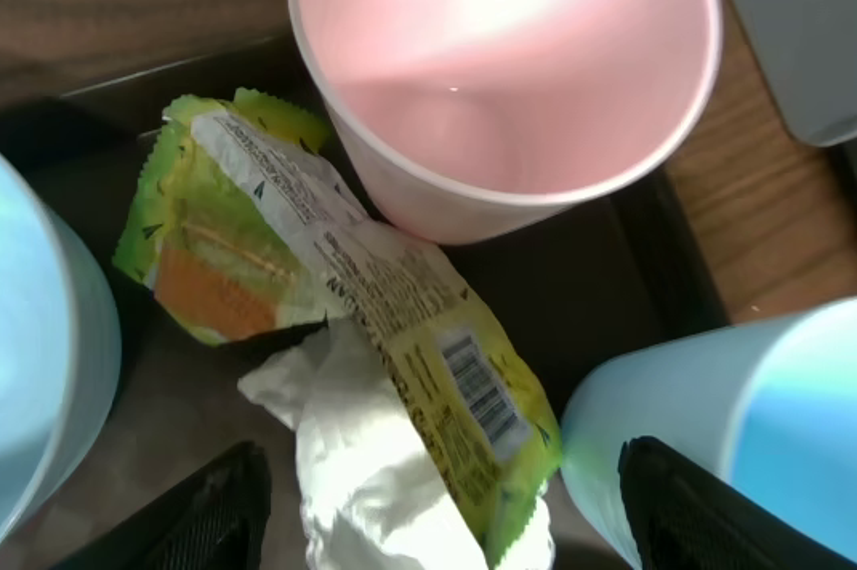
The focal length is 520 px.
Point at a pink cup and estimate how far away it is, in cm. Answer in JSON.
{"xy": [516, 146], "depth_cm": 16.2}
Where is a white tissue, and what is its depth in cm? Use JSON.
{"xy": [382, 519], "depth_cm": 13.4}
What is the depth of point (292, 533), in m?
0.152
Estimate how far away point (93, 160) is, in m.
0.159
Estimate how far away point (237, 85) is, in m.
0.168
